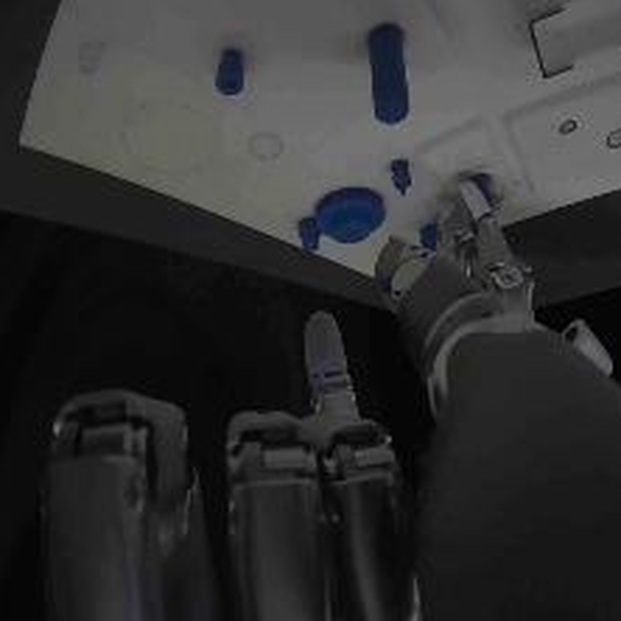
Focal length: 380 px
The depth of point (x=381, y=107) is 16.0 cm.
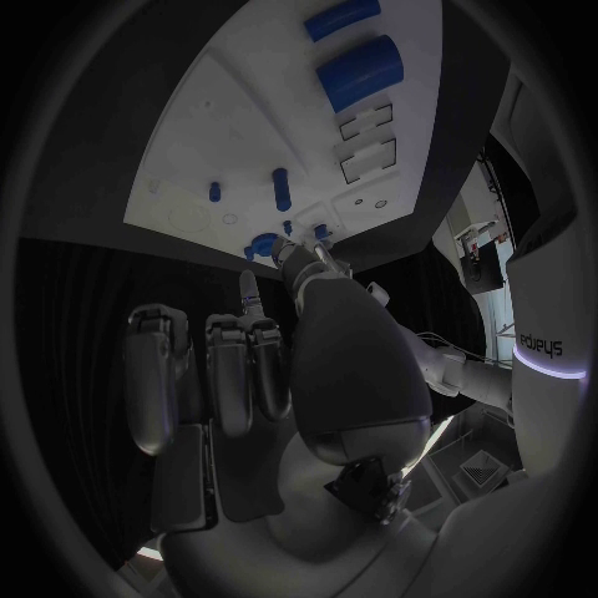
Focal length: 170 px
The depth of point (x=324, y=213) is 28.6 cm.
